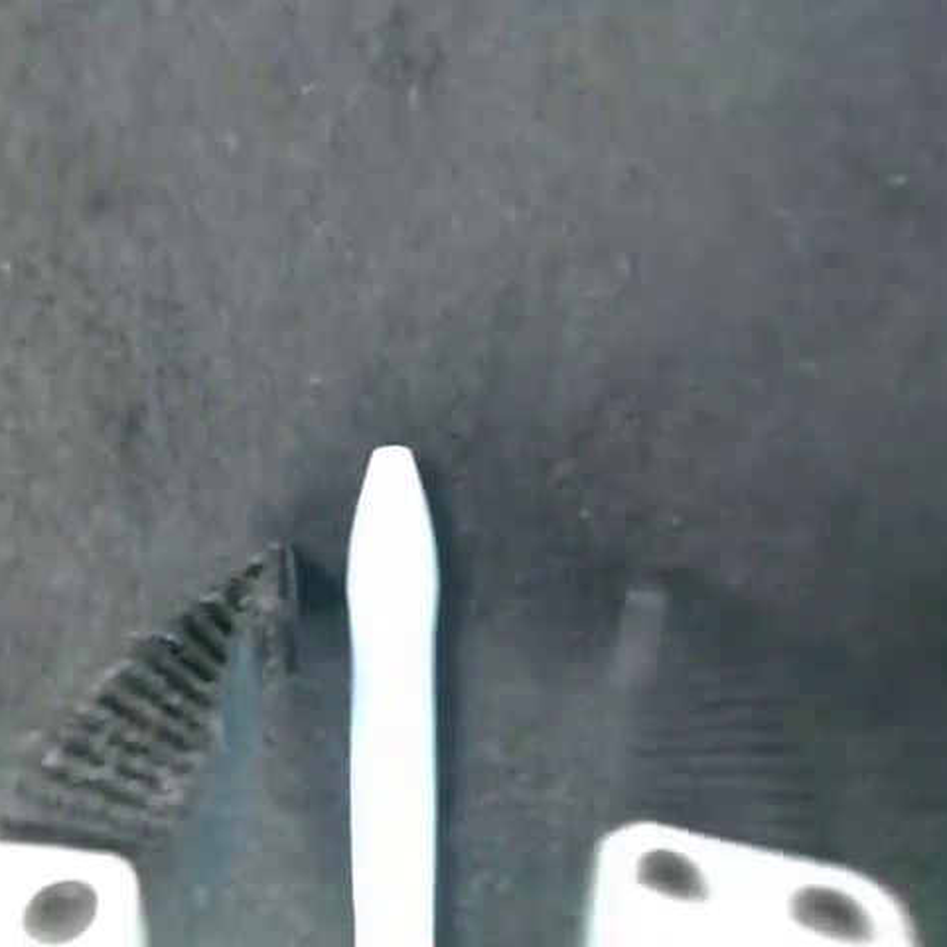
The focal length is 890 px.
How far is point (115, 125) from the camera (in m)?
0.107
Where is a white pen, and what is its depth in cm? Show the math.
Location: (393, 673)
Opposite edges: (350, 696), (435, 696)
Size in the image = 435 − 350 = 85 px
Actual size ≈ 1.1 cm
Distance from the camera = focal length × actual size ÷ size in the image = 890 × 1.1 ÷ 85 = 11.5 cm
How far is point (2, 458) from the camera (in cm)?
11.7
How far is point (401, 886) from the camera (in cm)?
11.8
